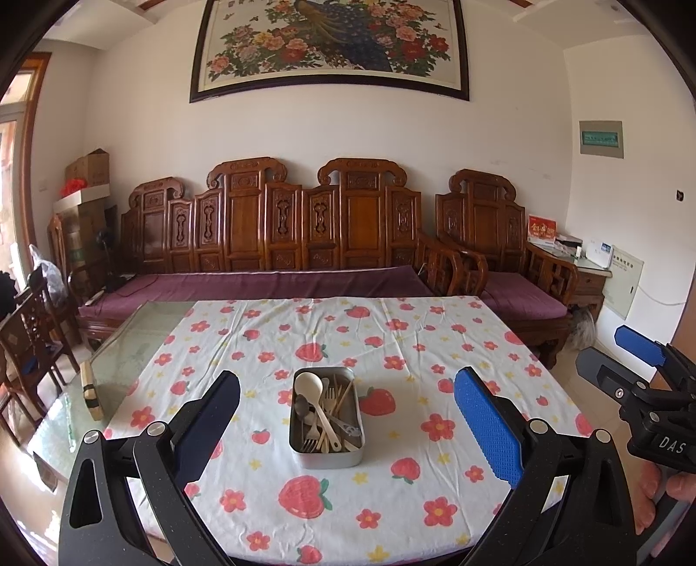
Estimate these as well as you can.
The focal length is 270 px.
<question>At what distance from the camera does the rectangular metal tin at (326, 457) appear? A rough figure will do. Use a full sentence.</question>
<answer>The depth of the rectangular metal tin at (326, 457) is 14 inches.</answer>
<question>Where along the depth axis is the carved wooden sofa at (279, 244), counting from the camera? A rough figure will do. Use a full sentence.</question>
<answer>The camera is separated from the carved wooden sofa at (279, 244) by 59 inches.</answer>
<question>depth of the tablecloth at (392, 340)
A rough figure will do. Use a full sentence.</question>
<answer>The estimated depth of the tablecloth at (392, 340) from the camera is 28 inches.</answer>
